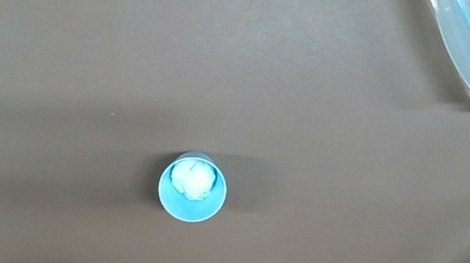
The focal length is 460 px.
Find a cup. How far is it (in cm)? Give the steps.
Position in the image: (192, 190)
Endpoints: (169, 212), (216, 166)
Apparent size = √((216 - 169)² + (212 - 166)²) = 66 px
Real size ≈ 8.2 cm
Depth = focal length × real size / apparent size = 460 × 8.2 / 66 = 57.2 cm
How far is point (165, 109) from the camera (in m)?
0.578
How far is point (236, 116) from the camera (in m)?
0.582
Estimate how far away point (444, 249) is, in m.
0.632
